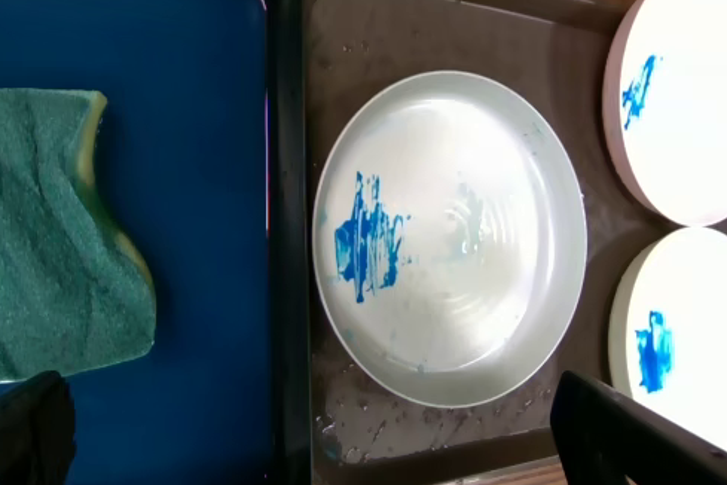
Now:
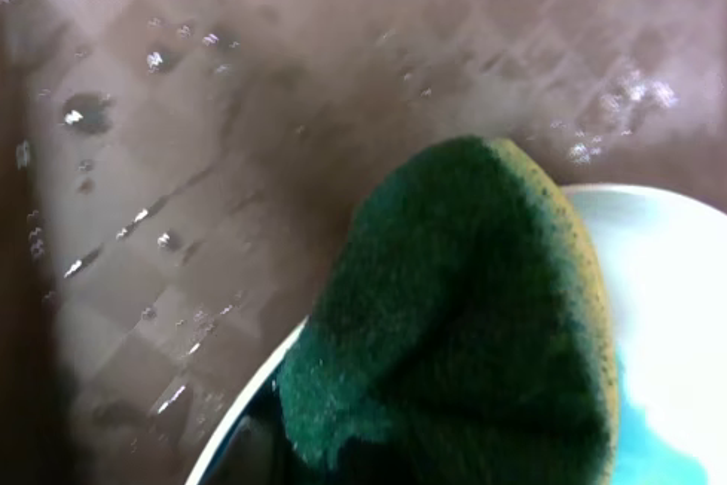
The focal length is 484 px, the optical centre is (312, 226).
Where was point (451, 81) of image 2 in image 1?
[443, 67]
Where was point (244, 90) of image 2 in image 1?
[374, 58]
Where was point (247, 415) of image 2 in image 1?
on the gripper
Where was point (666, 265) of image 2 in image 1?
[525, 143]
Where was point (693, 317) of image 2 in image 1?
[537, 167]
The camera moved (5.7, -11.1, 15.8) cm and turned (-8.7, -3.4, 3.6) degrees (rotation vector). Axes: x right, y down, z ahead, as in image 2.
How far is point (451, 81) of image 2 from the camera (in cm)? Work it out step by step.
Match in image 1: (443, 67)
Lens distortion: small
Without the rotation = (443, 67) rotated by (8.7, 3.4, -3.6) degrees = (471, -33)
Disparity in y = -33 - 81 = -114 px
Pixels from centre = -33 - 226 = -259 px
Depth = (focal length · move down - pixels from centre · move ahead) / disparity = (484 · (-11.1) - (-259) · 15.8) / (-114) = (-5372.4 - (-4092.2)) / (-114) = -1280.2 / (-114) = 11.2 cm
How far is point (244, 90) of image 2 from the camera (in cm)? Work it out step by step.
Match in image 1: (374, 58)
Lens distortion: small
Without the rotation = (374, 58) rotated by (8.7, 3.4, -3.6) degrees = (395, -37)
Disparity in x = 395 - 244 = 151 px
Pixels from centre = 395 - 312 = 83 px
Depth = (focal length · move right - pixels from centre · move ahead) / disparity = (484 · 5.7 - 83 · 15.8) / 151 = (2758.8 - 1311.4) / 151 = 1447.4 / 151 = 9.6 cm
